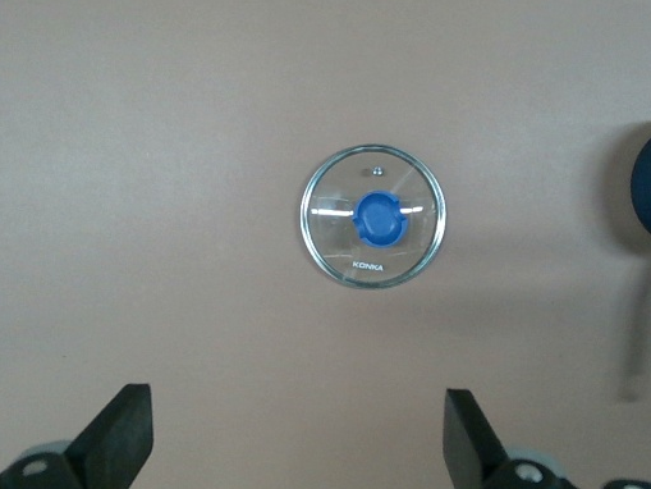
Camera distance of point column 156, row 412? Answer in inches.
Around 23.6 in.

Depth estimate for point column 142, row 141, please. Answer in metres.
Looks like 0.573 m.

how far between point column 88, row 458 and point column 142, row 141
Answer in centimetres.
Looks like 51.1 cm.

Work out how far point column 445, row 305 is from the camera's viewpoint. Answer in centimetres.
60.7 cm from the camera.

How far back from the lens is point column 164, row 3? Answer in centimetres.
I'd estimate 56.1 cm.

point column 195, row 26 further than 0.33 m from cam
yes

